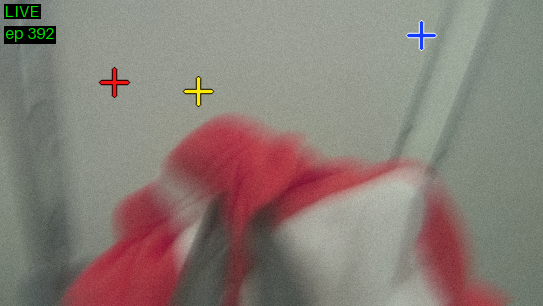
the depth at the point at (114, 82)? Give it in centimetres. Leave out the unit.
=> 45.8
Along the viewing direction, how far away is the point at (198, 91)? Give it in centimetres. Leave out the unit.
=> 55.5
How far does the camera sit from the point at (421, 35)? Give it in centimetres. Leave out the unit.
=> 89.8
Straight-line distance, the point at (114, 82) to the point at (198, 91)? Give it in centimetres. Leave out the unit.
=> 14.9
